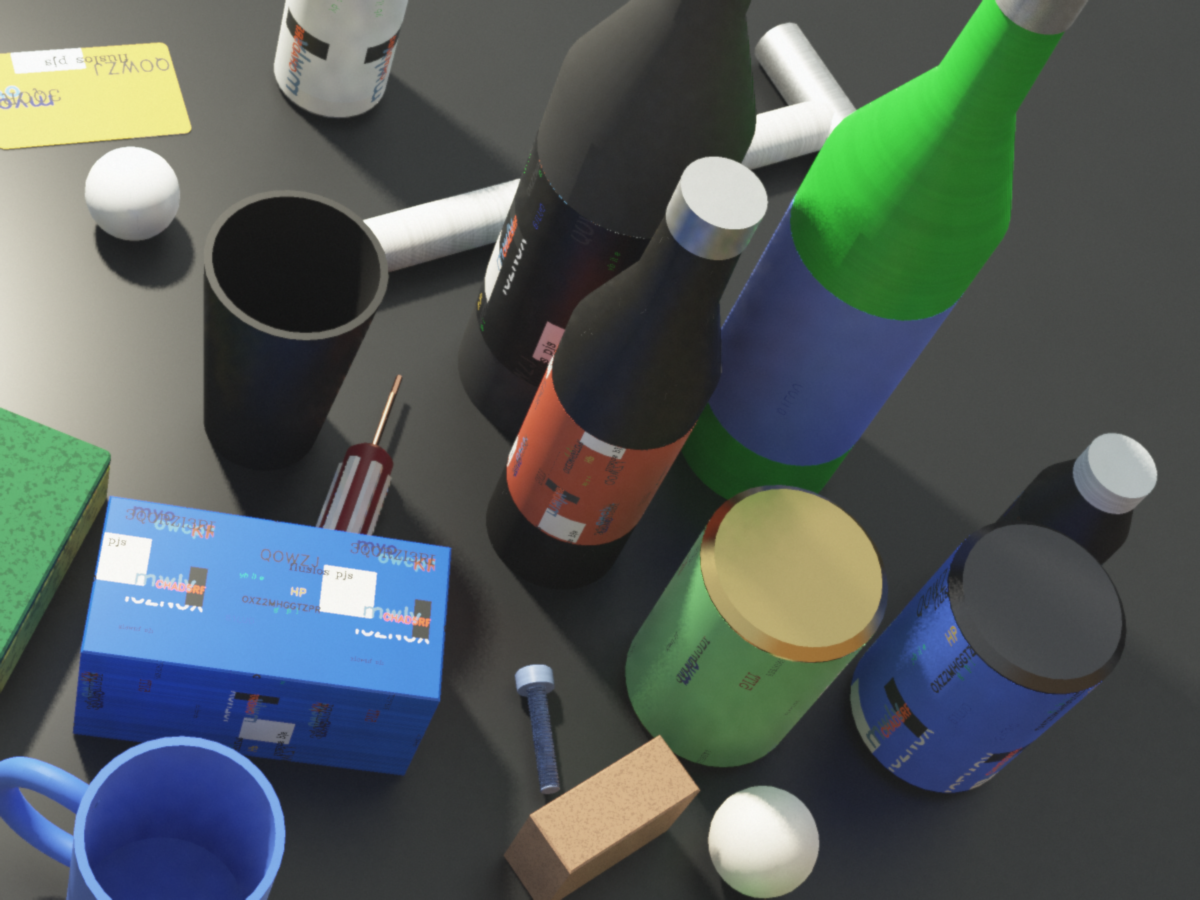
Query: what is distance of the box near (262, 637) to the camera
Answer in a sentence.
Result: The depth is 686 mm.
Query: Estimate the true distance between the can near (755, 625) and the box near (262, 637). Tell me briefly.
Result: ~176 mm
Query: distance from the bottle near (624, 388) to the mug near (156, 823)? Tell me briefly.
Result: approx 230 mm
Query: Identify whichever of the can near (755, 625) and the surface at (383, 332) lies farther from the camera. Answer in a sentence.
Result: The surface at (383, 332) is deeper.
